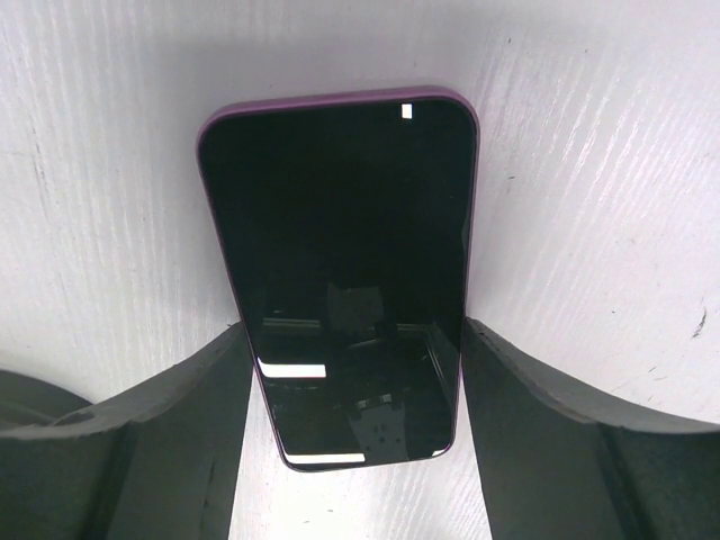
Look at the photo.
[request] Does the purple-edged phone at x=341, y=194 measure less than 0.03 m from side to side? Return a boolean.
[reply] False
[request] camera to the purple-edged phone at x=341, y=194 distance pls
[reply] Approx. 11.7 cm.
